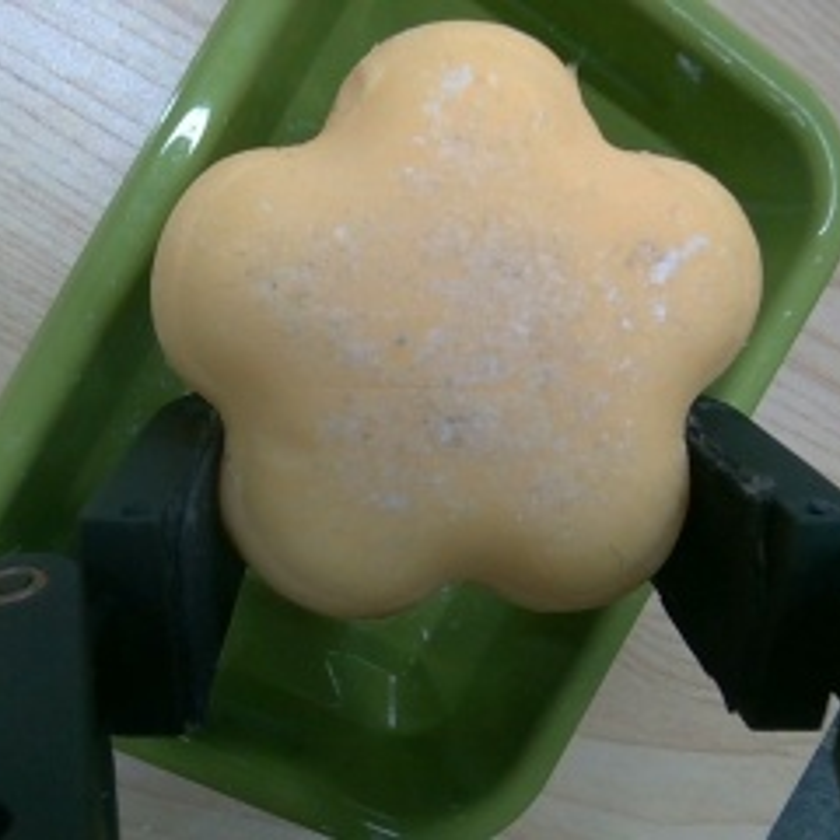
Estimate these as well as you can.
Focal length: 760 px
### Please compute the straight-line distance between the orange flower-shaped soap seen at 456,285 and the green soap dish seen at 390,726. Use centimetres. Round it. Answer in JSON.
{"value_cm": 9}

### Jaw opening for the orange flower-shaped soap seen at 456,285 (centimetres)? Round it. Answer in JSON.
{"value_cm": 6}

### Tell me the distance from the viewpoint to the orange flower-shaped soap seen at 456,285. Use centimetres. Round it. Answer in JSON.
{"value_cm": 7}

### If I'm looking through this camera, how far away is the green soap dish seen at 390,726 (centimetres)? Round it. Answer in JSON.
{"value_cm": 13}

